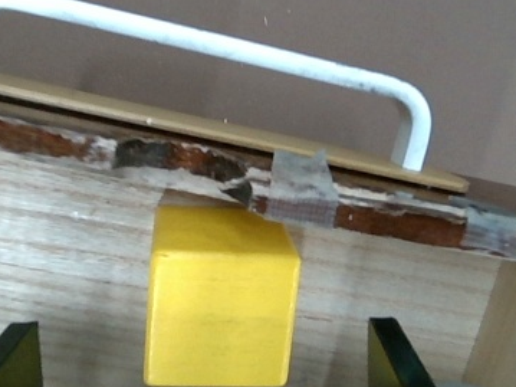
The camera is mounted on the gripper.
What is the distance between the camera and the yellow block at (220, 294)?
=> 177 millimeters
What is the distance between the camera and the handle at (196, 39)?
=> 182 millimeters
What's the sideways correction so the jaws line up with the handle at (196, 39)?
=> 4 millimeters to the left
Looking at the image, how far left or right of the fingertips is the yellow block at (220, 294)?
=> 4 millimeters to the right
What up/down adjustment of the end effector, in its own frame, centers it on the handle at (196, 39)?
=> 86 millimeters up
